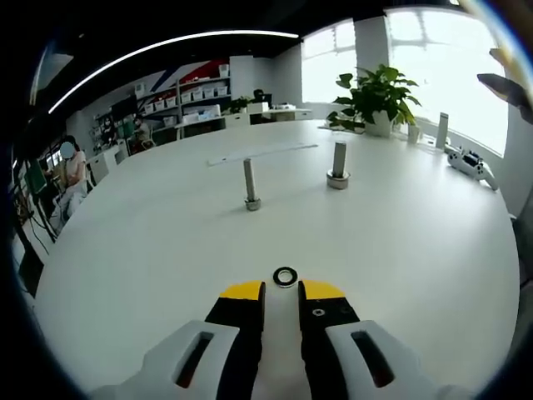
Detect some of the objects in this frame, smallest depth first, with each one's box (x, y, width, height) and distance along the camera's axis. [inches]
- silver metal bolt: [243, 158, 18, 53]; 7.8 in
- green potted plant: [326, 64, 95, 73]; 20.5 in
- white storage bin: [182, 112, 17, 12]; 109.8 in
- green potted plant: [222, 96, 30, 19]; 120.4 in
- white storage bin: [154, 100, 11, 11]; 139.1 in
- white storage bin: [181, 92, 11, 11]; 150.3 in
- white storage bin: [163, 116, 13, 12]; 151.5 in
- white storage bin: [219, 64, 10, 14]; 151.7 in
- white storage bin: [192, 88, 11, 13]; 154.1 in
- white storage bin: [203, 88, 12, 10]; 159.8 in
- white storage bin: [217, 86, 10, 10]; 165.0 in

